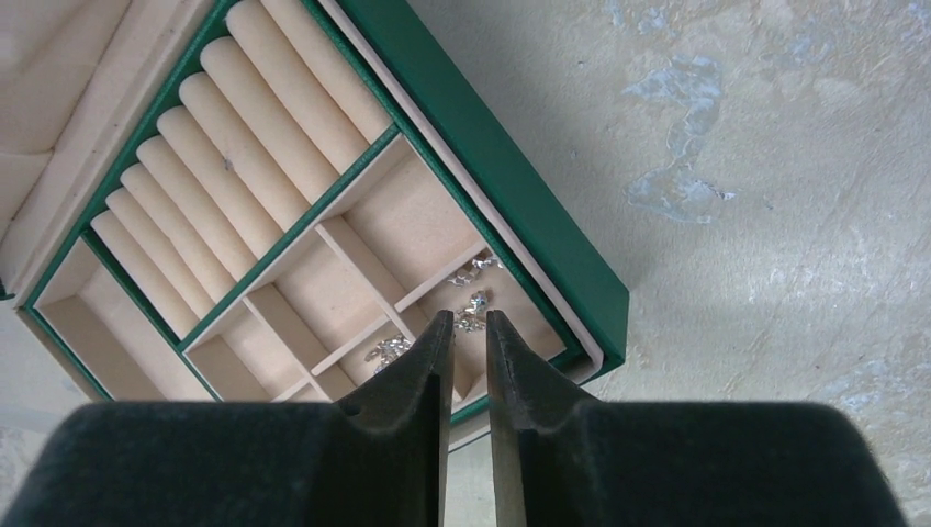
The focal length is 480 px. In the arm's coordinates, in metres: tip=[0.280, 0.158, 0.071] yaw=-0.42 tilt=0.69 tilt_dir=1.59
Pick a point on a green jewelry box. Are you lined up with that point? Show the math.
Green jewelry box: at (231, 279)
Going straight down, the gripper lands at: (488, 299)
Gap right in the image ≈ -0.099 m
Gap up in the image ≈ 0.002 m
Image right, in the arm's axes = (cos(yaw), sin(yaw)) = (cos(-0.42), sin(-0.42)) = (0.913, -0.408)
Image up, in the arm's axes = (-sin(yaw), cos(yaw)) = (0.408, 0.913)
Move = gap right · image right + gap up · image up = -0.099 · (0.913, -0.408) + 0.002 · (0.408, 0.913) = (-0.090, 0.042) m
Goal = tip + move = (0.280, 0.158) + (-0.090, 0.042) = (0.190, 0.200) m
Length of the move = √((-0.090)² + 0.042²) = 0.099 m
Lined up (within 0.02 m)? 0.099 ≥ 0.02, so no
